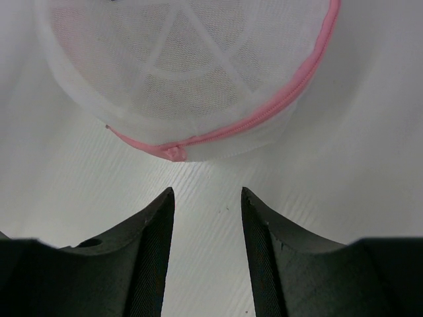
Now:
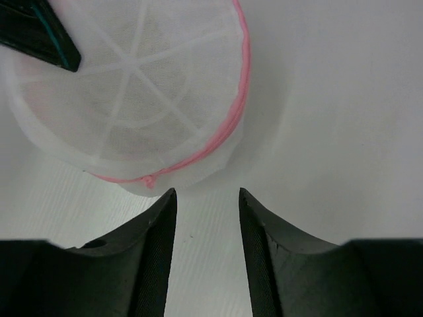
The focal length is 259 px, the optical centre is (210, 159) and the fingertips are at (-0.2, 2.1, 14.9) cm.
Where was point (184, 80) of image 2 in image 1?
[245, 25]
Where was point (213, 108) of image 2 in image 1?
[276, 67]
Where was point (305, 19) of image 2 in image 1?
out of view
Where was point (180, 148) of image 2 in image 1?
[221, 113]
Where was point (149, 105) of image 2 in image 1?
[195, 53]
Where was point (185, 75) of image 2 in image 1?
[247, 18]
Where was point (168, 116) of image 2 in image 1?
[216, 71]
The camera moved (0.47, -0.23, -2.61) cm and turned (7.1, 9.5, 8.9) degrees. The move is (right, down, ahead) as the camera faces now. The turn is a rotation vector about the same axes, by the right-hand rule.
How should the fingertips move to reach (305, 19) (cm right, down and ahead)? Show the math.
Match in image 1: out of view, so can't triangulate
Depth by eye: about 28.5 cm
Right of the camera: about 10.5 cm
Down from the camera: about -15.6 cm
From the fingertips = (right, down, depth) - fingertips = (10.5, -15.6, 28.5) - (-0.2, 2.1, 14.9) = (10.7, -17.7, 13.6) cm
Between the fingers? no
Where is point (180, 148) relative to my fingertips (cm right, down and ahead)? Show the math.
Match in image 1: (221, 113)
Lens distortion: small
With the camera's turn undone = (221, 113) rotated by (-7.1, -9.5, -8.9) degrees = (173, 147)
Shift in x = 173 - 180 = -7 px, too small to triangulate
Depth by eye: about 16.3 cm
Right of the camera = (x - centre x) * depth / focal length = (180 - 210) * 16.3 / 259 = -1.9 cm
Down from the camera = (y - centre y) * depth / focal length = (148 - 159) * 16.3 / 259 = -0.7 cm
From the fingertips = (right, down, depth) - fingertips = (-1.9, -0.7, 16.3) - (-0.2, 2.1, 14.9) = (-1.7, -2.8, 1.4) cm
Between the fingers? no
